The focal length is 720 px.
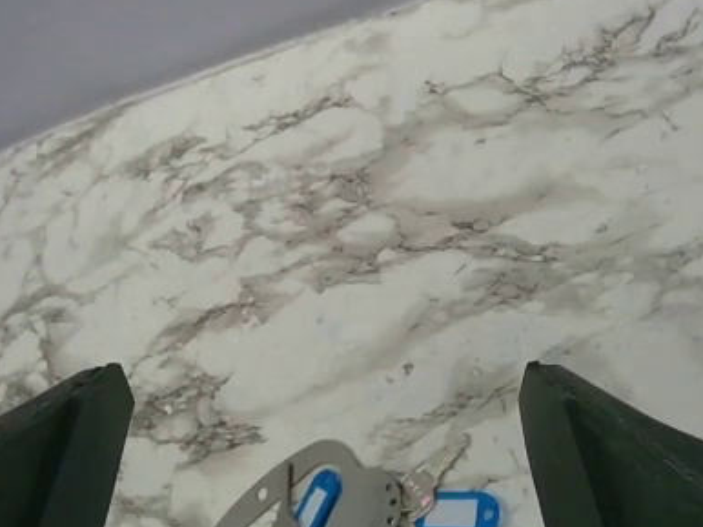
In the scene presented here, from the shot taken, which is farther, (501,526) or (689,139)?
(689,139)

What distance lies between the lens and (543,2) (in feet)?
1.566

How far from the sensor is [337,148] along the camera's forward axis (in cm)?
51.8

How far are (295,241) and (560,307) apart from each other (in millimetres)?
196

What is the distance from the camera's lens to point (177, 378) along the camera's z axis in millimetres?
502

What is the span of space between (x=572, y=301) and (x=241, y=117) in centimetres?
33.2

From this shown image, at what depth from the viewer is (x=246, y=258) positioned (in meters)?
0.518

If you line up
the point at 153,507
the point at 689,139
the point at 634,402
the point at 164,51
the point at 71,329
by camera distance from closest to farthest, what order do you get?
the point at 634,402 < the point at 689,139 < the point at 153,507 < the point at 71,329 < the point at 164,51

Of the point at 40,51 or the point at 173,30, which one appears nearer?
the point at 173,30

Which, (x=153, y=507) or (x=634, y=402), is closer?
(x=634, y=402)

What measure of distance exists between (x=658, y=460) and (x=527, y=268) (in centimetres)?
31.6

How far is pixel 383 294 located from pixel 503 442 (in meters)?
0.122

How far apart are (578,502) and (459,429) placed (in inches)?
10.71

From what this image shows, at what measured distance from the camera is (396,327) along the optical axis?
1.398 ft

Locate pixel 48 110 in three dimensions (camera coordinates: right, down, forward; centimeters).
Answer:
(-31.7, -16.0, 74.7)

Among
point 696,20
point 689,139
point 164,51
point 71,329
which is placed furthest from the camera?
point 164,51

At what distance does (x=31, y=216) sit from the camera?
70.3cm

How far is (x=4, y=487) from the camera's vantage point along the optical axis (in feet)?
0.313

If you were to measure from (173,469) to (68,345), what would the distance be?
17.7cm

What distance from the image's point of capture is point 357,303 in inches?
17.65

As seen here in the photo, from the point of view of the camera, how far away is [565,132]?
42.4 centimetres

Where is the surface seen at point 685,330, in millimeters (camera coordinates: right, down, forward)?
(160, 32, 340)

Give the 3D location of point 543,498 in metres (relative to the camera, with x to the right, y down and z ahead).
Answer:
(0.036, 0.044, 0.132)
